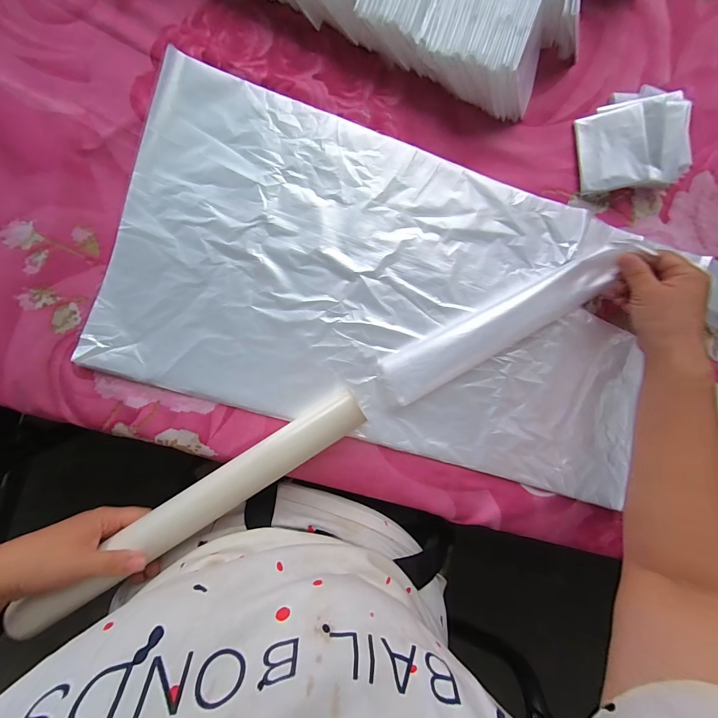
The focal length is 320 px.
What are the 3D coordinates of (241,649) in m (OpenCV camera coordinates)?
(-0.066, 0.163, 0.181)

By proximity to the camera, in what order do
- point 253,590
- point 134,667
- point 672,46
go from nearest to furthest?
point 134,667 < point 253,590 < point 672,46

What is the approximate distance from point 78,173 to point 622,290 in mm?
549

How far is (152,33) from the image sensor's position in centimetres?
30.8

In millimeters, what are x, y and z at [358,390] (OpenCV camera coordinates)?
(0, 33, 339)

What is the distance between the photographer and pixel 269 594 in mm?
213

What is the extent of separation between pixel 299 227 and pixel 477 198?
192 millimetres

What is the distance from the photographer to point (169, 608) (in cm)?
19.2

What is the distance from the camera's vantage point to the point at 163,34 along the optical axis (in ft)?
1.009

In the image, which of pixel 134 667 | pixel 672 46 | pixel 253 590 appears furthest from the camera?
pixel 672 46

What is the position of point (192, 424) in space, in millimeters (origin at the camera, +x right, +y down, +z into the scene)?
(-168, 66, 326)

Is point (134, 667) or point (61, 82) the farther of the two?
point (61, 82)

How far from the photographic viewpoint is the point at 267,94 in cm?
31.7

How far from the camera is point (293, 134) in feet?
1.059

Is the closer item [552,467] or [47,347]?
[47,347]

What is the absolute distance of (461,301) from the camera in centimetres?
34.8

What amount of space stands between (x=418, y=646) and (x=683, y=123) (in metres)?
0.542

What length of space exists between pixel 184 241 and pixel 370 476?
30.4cm

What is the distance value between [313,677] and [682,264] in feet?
1.447

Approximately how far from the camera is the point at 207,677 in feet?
0.554

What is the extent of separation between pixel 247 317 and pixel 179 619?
0.239 metres

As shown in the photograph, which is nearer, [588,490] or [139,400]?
[139,400]

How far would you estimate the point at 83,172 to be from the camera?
304mm
